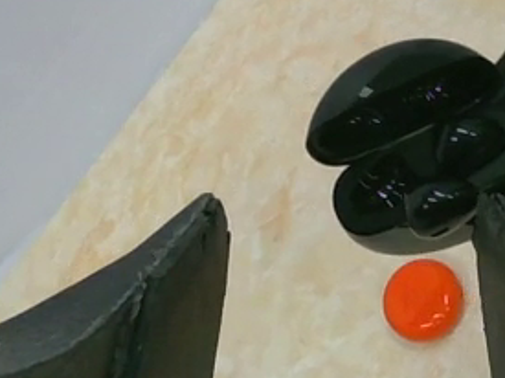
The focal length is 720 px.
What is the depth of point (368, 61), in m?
0.17
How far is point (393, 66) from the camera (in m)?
0.16
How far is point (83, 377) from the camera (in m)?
0.07
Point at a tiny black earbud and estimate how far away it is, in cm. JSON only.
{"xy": [439, 206], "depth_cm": 15.8}
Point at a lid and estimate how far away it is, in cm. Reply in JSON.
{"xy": [406, 87], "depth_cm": 16.1}
